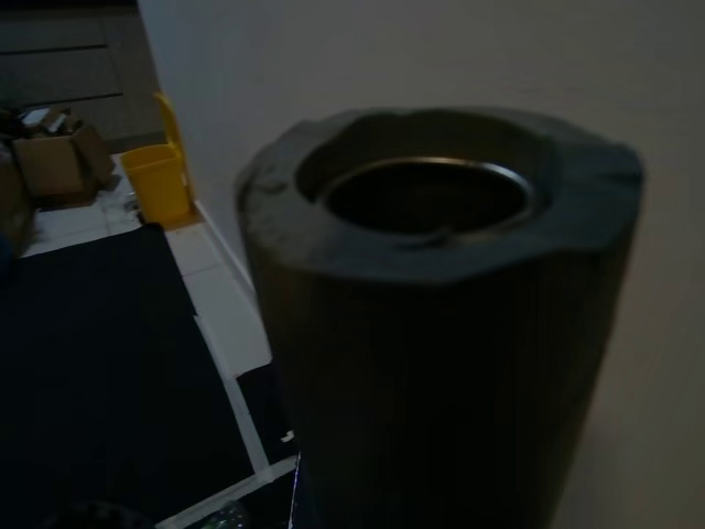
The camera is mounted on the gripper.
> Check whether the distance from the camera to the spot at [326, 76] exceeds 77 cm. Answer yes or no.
no
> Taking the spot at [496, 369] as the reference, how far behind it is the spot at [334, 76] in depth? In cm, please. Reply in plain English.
The spot at [334, 76] is farther by 40.8 cm.
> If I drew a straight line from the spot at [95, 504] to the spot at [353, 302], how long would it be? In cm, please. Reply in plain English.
They're about 98.1 cm apart.
